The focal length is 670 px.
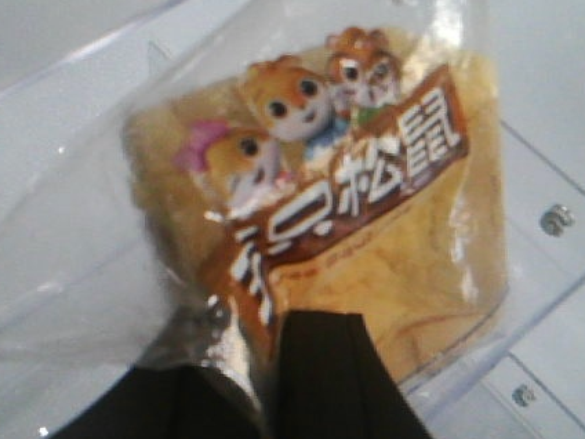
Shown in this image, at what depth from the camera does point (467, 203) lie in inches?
6.04

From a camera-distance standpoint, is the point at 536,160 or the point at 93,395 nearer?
the point at 93,395

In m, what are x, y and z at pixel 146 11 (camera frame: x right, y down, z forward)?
(-0.081, -0.116, 0.375)

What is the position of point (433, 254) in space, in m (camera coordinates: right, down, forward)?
(0.031, 0.008, 0.148)

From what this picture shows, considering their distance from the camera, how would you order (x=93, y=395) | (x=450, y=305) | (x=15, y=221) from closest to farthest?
1. (x=450, y=305)
2. (x=93, y=395)
3. (x=15, y=221)

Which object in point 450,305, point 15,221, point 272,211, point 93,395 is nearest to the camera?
point 272,211

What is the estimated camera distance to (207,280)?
10.6 centimetres

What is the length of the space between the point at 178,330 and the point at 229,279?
0.011 m

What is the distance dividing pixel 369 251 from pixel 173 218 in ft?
0.136

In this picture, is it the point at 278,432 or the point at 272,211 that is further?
the point at 272,211

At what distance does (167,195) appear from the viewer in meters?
0.107

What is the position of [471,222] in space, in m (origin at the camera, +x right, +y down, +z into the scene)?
(0.041, 0.001, 0.158)

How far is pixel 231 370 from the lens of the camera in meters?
0.097

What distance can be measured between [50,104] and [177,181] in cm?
26.2

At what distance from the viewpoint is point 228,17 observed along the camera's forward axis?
1.232ft

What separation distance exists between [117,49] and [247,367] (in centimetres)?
29.9

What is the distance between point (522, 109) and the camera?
358 mm

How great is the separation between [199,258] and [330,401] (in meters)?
0.031

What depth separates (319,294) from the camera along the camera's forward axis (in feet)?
0.405

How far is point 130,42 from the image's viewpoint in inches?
14.30

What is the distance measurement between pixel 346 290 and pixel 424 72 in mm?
47

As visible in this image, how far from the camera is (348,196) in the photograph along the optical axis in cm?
12.1

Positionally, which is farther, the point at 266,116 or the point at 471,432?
the point at 471,432
